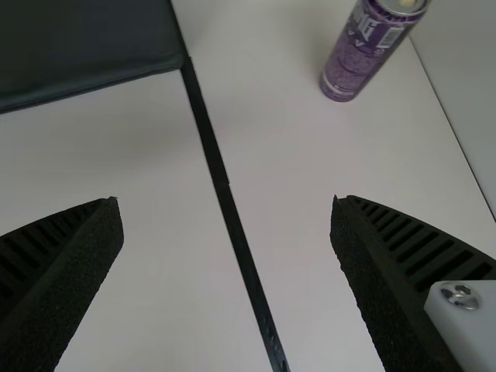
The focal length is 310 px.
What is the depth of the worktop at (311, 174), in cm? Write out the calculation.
Real size ≈ 29.7 cm
Edge pixels: (235, 200), (451, 129)
Apparent size = √((451 − 235)² + (200 − 129)²) = 227 px
Distance = focal length × real size ÷ apparent size = 310 × 29.7 ÷ 227 = 40.6 cm
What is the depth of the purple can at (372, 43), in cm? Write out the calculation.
Real size ≈ 5.6 cm
Edge pixels: (346, 22), (389, 57)
Apparent size = √((389 − 346)² + (57 − 22)²) = 55 px
Distance = focal length × real size ÷ apparent size = 310 × 5.6 ÷ 55 = 31.6 cm
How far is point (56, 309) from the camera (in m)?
0.07
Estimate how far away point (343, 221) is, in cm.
10.3
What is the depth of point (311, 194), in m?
0.37
